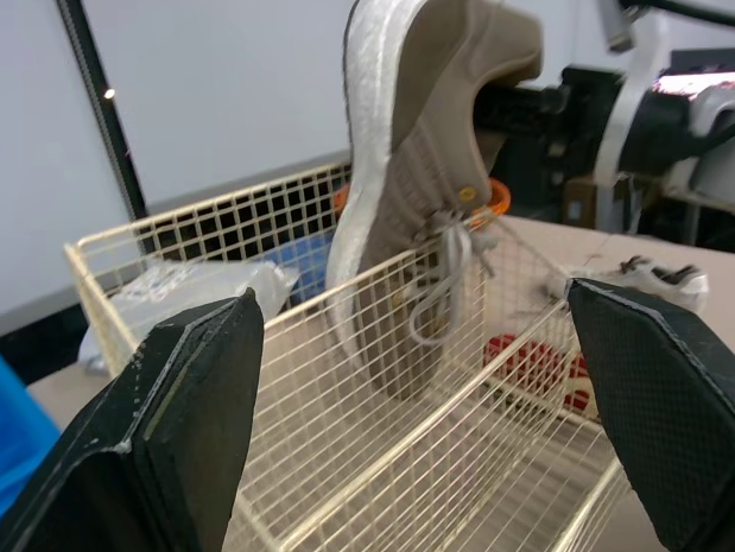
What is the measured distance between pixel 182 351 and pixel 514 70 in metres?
0.228

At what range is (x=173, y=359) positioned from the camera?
6.6 cm

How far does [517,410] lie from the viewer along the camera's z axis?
15.74 inches

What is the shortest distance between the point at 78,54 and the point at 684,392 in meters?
0.758

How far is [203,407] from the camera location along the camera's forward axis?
2.61 inches

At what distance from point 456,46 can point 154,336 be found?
191 millimetres

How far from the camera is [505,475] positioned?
34.8 cm

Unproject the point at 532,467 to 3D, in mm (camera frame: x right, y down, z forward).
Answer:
(124, 144, 350)

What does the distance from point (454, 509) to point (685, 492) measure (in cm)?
29.2

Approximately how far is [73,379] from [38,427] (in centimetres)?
14.5

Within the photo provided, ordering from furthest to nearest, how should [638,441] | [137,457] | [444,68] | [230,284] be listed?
[230,284]
[444,68]
[638,441]
[137,457]

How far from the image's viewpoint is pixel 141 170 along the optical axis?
0.696 meters

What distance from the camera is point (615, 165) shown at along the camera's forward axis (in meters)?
0.238

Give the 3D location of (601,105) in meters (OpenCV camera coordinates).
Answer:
(0.118, -0.086, 0.233)

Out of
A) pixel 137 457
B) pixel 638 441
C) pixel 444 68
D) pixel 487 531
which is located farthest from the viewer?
pixel 487 531

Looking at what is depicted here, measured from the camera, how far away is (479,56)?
0.215 meters

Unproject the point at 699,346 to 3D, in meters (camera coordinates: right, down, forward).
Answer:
(0.048, 0.010, 0.066)

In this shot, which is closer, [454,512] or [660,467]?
[660,467]

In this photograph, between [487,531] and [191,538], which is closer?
[191,538]

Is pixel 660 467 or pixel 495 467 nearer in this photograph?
pixel 660 467

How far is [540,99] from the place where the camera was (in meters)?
0.239

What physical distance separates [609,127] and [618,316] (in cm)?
19.0

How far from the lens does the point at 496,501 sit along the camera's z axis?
0.326 metres
